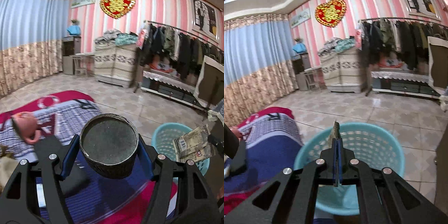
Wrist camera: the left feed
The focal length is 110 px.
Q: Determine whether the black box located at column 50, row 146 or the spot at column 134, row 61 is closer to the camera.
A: The nearer one is the black box located at column 50, row 146.
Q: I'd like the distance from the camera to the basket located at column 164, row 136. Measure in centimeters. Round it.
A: It's 40 centimeters away.
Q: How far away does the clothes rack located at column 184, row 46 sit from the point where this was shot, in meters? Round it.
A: Depth: 1.15 meters.
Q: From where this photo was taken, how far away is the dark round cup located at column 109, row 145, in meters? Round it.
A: Around 0.10 meters.
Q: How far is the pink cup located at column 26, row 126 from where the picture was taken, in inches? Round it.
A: The depth is 8 inches.
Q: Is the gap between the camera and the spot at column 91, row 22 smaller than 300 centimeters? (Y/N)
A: Y
